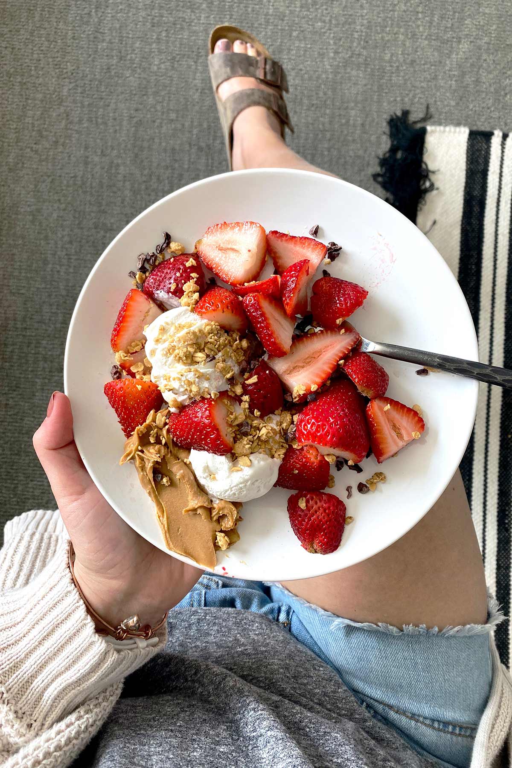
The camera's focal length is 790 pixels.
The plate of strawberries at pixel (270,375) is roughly 9.4 inches across.
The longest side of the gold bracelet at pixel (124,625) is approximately 2.9 inches.
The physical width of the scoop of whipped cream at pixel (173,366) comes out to 2.0 inches.
